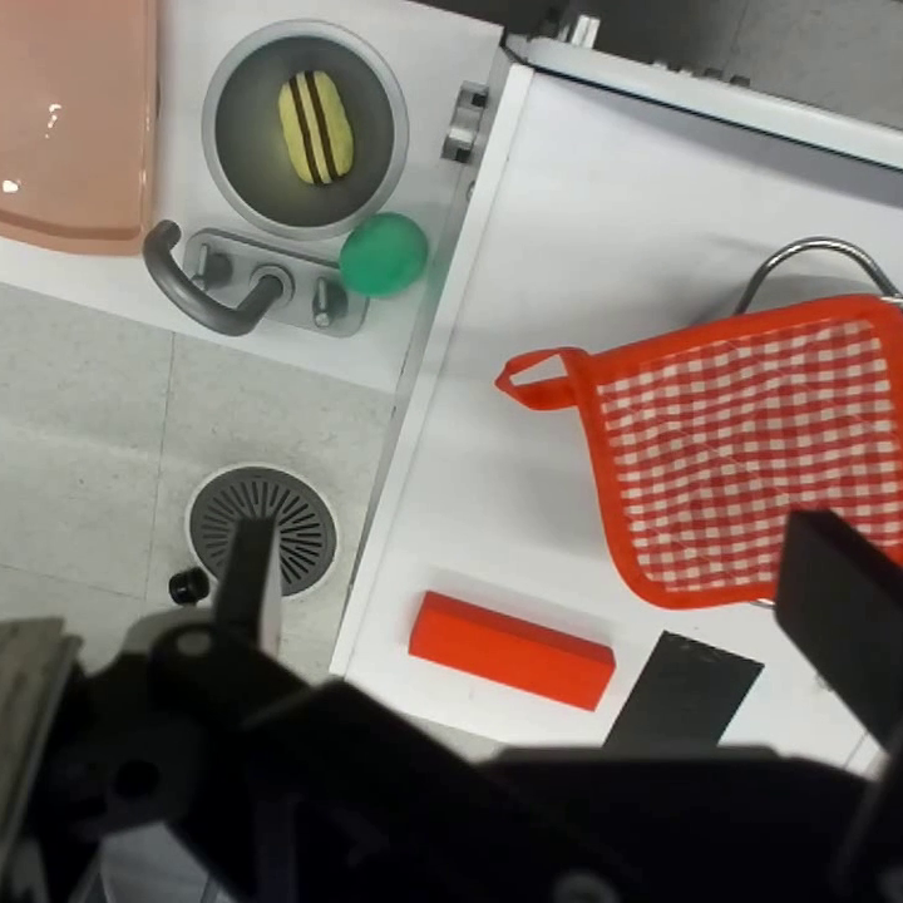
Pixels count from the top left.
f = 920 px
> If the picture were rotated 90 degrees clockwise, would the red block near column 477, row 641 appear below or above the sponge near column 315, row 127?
Below
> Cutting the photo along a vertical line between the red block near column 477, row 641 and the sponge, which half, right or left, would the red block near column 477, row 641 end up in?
Right
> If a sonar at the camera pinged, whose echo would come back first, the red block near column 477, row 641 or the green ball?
The red block
